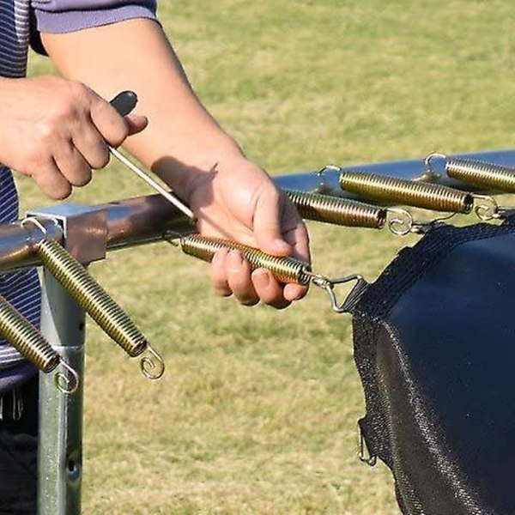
ok so the spot at pixel [204, 169] and the spot at pixel [445, 367], which one is further away from the camera in this shot spot at pixel [204, 169]
Distance of the gold coil spring @ [96, 303] from the lens? In feet, please. Just the number. 6.0
Measure the straight-line distance from the spot at pixel [445, 367] to the gold coil spring @ [96, 303]. In feet, please. Just the number. 1.0
